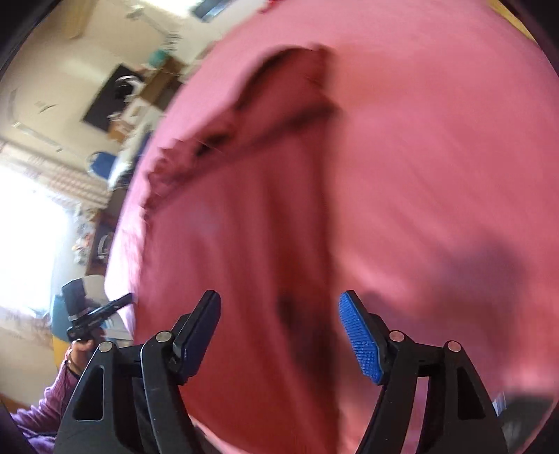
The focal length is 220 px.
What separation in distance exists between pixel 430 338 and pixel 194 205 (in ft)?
0.999

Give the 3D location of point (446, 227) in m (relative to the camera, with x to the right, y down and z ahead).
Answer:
(0.108, -0.005, 0.109)

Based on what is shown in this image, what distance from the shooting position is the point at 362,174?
15.8 centimetres

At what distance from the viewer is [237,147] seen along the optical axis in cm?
24.6

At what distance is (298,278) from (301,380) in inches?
3.20

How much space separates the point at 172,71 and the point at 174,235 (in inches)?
73.72

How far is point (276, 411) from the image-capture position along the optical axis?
5.29 inches

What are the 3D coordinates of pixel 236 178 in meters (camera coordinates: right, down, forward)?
(-0.048, -0.064, 0.237)

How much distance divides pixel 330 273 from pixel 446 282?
0.083 meters

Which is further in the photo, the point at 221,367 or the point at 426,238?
the point at 221,367

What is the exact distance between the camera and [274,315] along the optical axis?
0.167 meters

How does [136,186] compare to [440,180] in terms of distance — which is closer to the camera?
[440,180]

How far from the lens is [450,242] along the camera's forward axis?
10.5cm

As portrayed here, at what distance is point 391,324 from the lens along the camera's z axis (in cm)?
11.5

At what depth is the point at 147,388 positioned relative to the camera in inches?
1.71

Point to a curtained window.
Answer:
(31, 217)

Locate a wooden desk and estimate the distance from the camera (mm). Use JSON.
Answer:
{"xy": [157, 80], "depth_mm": 1328}

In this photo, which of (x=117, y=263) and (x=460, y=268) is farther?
(x=117, y=263)

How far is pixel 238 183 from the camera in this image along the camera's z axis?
0.766 feet
